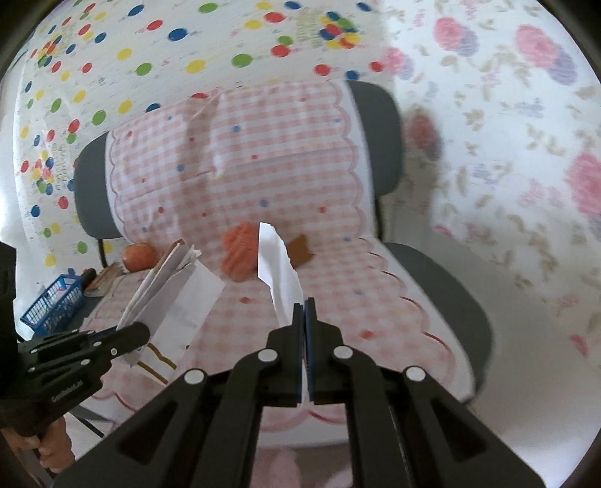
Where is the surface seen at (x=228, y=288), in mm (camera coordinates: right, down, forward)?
(-112, 55, 346)

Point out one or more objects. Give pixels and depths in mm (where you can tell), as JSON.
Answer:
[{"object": "orange glove", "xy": [239, 255], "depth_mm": 382}, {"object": "single white paper sheet", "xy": [280, 268]}, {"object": "brown scrap", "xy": [301, 253], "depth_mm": 426}, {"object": "blue basket", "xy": [55, 304]}, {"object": "grey chair", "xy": [376, 143], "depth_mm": 409}]

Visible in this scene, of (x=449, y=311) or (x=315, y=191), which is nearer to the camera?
(x=449, y=311)

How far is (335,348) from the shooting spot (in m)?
0.081

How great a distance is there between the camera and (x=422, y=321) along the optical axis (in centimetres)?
25.3

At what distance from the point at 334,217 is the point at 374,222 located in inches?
3.60

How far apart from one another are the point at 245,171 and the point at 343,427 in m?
0.429

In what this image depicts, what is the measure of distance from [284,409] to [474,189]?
0.580 meters

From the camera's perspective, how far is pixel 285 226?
47.5 centimetres

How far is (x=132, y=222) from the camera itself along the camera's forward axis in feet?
1.407

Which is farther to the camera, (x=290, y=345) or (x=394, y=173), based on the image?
(x=394, y=173)

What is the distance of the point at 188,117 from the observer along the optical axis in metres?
0.364

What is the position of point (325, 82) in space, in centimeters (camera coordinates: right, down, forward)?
(5.3, -36.3, 38.9)

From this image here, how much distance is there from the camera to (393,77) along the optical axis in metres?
0.543

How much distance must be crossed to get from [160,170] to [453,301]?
0.562 m

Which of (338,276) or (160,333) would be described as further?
(338,276)

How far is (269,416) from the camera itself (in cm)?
17.6

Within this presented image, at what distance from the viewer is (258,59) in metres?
0.432
